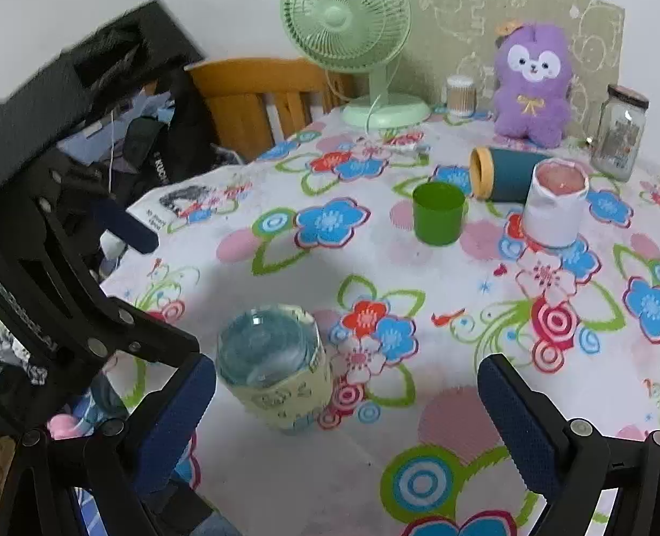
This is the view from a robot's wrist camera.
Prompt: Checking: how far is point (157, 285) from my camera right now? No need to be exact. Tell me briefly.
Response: Somewhere near 35 cm.

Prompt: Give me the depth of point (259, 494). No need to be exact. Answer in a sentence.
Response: The depth is 18 cm.

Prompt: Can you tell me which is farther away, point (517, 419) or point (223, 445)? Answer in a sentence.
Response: That would be point (223, 445).

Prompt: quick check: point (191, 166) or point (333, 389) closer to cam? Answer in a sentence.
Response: Point (333, 389) is in front.

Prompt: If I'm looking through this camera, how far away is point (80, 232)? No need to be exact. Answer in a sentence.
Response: The camera is 87 cm from point (80, 232).

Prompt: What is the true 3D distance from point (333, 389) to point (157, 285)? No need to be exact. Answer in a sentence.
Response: It's about 24 cm.

